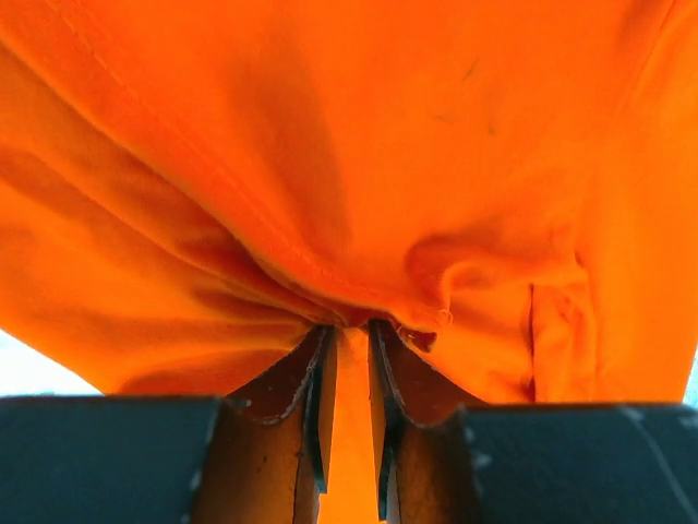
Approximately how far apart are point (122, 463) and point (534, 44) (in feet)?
0.428

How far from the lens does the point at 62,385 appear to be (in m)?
0.139

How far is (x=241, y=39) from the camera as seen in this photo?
4.08 inches

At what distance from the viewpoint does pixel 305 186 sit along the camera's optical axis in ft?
0.402

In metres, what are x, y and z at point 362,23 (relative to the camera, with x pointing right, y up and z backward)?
(0.002, 0.059, -0.105)

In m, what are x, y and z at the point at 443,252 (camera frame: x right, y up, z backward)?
(0.028, 0.004, -0.138)

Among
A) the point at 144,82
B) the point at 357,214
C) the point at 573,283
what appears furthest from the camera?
the point at 573,283

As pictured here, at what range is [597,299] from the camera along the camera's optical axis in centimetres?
15.8

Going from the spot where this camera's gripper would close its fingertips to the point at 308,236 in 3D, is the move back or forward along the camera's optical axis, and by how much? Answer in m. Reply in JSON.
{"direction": "back", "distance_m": 0.021}

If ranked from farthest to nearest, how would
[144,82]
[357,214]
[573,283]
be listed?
1. [573,283]
2. [357,214]
3. [144,82]

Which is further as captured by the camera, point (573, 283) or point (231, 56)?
point (573, 283)

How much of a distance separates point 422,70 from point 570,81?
1.76 inches

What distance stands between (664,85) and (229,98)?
4.95 inches

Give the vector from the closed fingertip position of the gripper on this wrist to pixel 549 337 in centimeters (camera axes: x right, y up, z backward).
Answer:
(7.5, -0.9, -1.1)

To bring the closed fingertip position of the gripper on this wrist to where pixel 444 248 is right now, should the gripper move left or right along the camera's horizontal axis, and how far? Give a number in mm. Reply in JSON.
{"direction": "right", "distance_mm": 30}

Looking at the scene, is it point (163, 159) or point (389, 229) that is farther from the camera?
point (389, 229)

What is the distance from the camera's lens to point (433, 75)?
11.5 cm

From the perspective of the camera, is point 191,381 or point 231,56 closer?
point 231,56

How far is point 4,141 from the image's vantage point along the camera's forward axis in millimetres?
106

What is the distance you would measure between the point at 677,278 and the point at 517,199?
0.260 feet

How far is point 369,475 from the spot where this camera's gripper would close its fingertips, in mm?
78

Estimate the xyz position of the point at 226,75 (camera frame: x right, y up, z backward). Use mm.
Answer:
(-33, 47, -107)

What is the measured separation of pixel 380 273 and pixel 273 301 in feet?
0.114

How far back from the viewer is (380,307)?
0.444 feet

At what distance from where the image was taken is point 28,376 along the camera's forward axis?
0.135 meters

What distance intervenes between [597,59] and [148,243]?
138 millimetres

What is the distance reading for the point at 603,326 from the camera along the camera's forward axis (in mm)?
165
